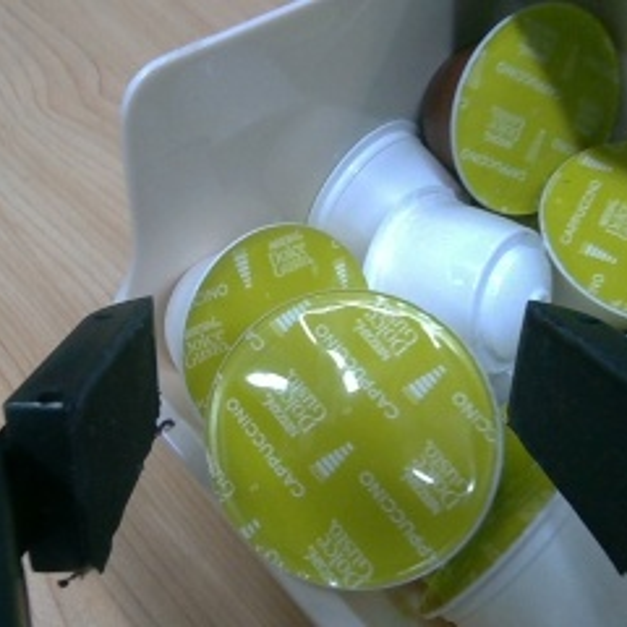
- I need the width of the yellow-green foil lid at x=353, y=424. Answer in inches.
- It measures about 2.0 in.
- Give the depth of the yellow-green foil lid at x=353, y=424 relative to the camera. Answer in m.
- 0.102 m.
